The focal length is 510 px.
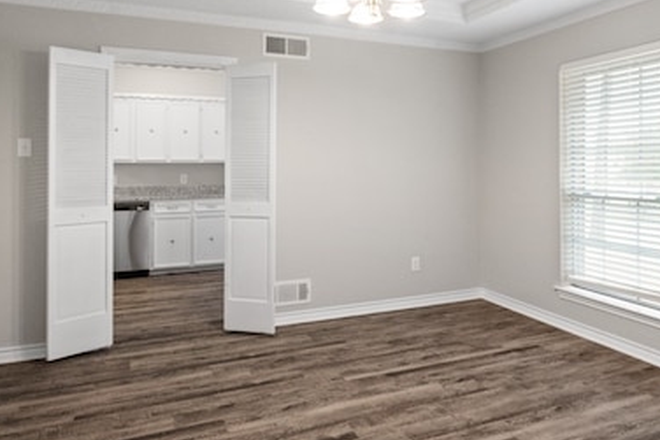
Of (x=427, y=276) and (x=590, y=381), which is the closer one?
(x=590, y=381)

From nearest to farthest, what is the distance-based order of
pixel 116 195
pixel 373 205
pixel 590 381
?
pixel 590 381, pixel 373 205, pixel 116 195

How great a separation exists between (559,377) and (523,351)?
475mm

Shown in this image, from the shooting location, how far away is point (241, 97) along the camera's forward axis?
4189 mm

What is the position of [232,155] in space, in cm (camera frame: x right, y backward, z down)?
(-79, -426, -55)

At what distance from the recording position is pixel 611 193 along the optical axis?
3.77m

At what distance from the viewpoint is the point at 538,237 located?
4.47 metres

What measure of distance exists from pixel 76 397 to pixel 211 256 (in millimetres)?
3837

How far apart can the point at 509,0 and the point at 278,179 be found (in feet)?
7.88

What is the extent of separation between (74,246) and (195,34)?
6.17 feet

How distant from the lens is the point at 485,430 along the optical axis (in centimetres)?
267

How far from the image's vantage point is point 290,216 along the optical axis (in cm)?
455

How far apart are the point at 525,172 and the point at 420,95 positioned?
1.26 metres

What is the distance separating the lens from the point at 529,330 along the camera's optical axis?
422cm

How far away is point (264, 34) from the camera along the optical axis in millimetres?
4348

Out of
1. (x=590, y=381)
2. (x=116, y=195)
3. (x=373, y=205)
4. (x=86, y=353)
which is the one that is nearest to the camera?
(x=590, y=381)

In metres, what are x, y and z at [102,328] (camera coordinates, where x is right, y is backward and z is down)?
(-1.66, -4.01, 0.79)

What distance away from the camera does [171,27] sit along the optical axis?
411cm

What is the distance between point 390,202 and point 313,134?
3.29 ft

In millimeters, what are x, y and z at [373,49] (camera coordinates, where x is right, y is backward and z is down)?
(413, -4666, -1613)

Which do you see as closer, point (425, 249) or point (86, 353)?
point (86, 353)

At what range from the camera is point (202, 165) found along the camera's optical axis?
7603 millimetres
